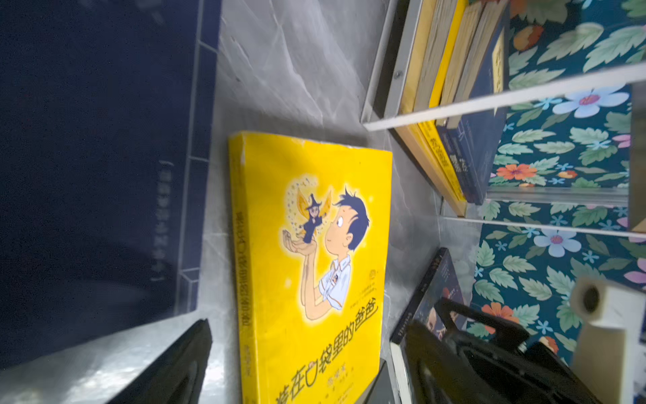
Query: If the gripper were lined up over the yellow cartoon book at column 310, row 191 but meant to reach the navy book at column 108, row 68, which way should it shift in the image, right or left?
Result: left
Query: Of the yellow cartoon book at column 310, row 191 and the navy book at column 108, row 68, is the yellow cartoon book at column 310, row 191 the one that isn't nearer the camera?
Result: yes
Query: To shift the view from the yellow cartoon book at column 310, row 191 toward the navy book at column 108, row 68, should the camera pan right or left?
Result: left
